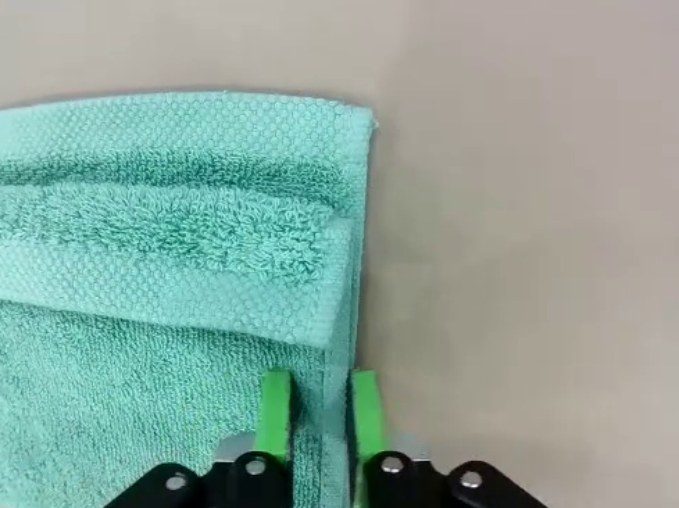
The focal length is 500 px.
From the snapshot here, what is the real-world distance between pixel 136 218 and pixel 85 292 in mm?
26

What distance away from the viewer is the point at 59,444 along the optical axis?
0.535ft

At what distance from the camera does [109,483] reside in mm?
163

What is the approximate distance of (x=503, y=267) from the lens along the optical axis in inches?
5.66

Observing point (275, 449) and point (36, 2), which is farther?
point (36, 2)

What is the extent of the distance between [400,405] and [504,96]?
3.94 inches

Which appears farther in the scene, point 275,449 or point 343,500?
point 343,500

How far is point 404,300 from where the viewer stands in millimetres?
149

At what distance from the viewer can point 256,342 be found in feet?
0.449

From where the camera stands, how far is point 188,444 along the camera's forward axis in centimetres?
15.3

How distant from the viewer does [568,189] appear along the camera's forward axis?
136 millimetres

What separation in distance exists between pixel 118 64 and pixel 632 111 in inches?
6.17

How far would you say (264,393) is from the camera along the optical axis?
127 millimetres

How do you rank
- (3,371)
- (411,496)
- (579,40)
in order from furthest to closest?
(3,371) → (579,40) → (411,496)

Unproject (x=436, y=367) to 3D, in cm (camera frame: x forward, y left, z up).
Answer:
(15.3, -3.1, -3.5)

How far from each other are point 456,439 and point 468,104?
10.6cm

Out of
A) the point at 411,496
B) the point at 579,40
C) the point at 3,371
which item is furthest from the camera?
the point at 3,371

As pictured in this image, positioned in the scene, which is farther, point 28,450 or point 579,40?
point 28,450

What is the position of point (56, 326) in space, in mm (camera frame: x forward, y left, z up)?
(153, 97, -25)

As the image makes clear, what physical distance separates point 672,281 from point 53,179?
0.668ft

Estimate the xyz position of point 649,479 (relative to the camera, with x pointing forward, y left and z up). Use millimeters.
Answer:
(157, -123, -87)

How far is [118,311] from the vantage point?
12.7 cm

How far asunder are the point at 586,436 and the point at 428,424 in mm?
58
